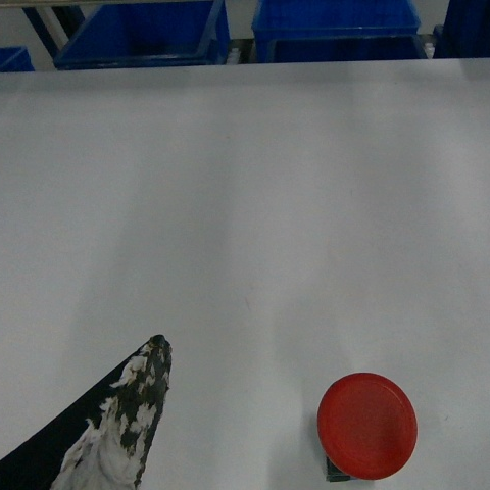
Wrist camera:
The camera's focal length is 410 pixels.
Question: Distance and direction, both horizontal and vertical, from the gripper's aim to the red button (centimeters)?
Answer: Right by 1.5 centimeters, down by 6.8 centimeters.

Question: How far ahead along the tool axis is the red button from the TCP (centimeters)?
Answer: 2.8 centimeters.

